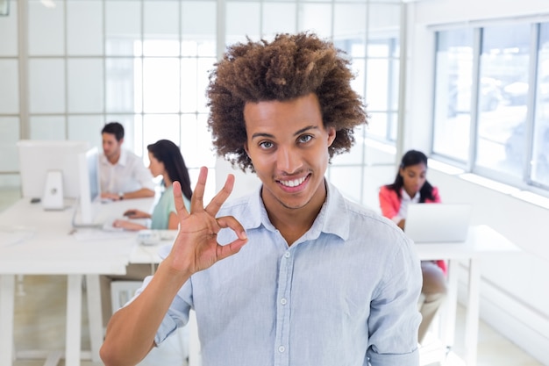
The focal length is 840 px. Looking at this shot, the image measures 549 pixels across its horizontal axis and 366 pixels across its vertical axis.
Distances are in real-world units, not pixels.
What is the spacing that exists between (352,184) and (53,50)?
243cm

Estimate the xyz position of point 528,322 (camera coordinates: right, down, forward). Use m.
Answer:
(1.39, 0.77, 4.61)

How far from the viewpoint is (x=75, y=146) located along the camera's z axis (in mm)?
4805

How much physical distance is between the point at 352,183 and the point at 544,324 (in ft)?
7.55

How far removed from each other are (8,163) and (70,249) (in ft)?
8.33

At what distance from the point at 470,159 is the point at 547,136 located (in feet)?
3.03

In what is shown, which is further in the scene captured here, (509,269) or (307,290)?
(509,269)

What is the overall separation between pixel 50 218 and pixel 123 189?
86 centimetres

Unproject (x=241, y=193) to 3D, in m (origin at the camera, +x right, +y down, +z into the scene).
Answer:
(-0.20, 0.06, 5.18)

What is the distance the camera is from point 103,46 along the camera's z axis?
5973 millimetres

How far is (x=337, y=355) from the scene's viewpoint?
144 centimetres

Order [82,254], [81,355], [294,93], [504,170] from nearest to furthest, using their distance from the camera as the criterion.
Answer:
[294,93], [82,254], [81,355], [504,170]

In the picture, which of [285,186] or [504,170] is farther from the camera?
[504,170]

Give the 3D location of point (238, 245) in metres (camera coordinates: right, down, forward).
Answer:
(-0.06, 0.10, 1.37)

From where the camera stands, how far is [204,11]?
5949 millimetres

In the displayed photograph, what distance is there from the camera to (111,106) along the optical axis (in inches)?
238

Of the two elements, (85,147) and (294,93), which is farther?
(85,147)

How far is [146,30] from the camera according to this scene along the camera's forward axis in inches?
235

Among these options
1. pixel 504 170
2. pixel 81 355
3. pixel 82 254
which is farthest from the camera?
pixel 504 170

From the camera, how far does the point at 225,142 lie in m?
1.57

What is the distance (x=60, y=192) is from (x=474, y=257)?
233 cm

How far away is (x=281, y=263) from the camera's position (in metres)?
1.45

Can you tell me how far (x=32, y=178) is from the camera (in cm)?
483
